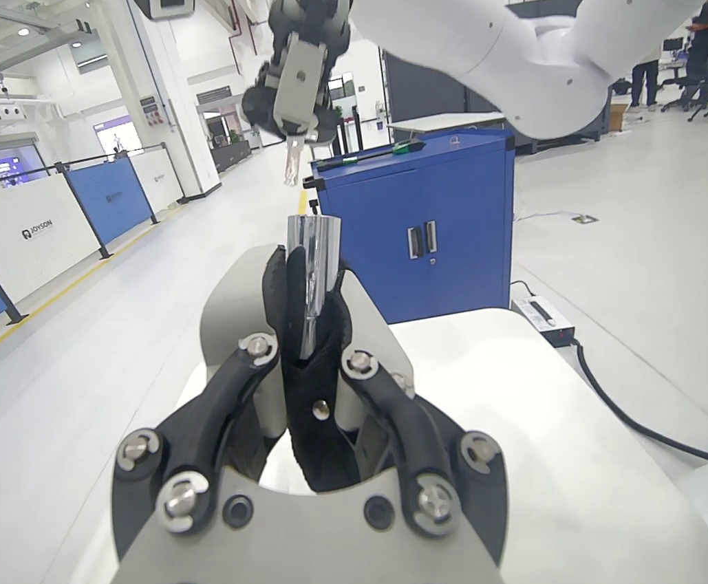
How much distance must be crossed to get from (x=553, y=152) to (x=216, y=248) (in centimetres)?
413.2

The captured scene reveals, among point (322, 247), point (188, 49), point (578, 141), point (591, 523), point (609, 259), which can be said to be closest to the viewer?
point (322, 247)

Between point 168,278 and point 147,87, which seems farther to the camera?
point 147,87

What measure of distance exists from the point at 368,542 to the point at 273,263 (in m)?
0.081

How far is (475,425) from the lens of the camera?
1.393 feet

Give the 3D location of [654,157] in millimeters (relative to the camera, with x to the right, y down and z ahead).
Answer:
(2885, -1287, 3244)

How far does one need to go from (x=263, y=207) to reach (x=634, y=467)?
14.377 ft

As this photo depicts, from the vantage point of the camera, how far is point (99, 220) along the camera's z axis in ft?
11.897

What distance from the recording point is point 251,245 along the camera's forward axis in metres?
3.054

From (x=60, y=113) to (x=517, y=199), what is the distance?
7.094 m

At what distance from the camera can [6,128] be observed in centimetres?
396.1

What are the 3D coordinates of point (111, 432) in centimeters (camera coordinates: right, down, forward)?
(-103.5, 60.7, 128.2)

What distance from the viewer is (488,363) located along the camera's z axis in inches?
20.09

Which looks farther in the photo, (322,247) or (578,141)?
(578,141)

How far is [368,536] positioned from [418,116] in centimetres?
424.8

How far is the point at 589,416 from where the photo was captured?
0.412 m

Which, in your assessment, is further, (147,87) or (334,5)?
(147,87)

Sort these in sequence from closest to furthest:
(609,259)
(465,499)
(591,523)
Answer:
(465,499), (591,523), (609,259)

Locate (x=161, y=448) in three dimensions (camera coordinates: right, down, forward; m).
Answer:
(-0.041, 0.033, 0.065)

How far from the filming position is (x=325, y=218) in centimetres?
11.3

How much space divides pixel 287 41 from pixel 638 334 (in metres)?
1.730

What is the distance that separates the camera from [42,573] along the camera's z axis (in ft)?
2.669

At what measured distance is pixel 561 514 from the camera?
1.067 feet
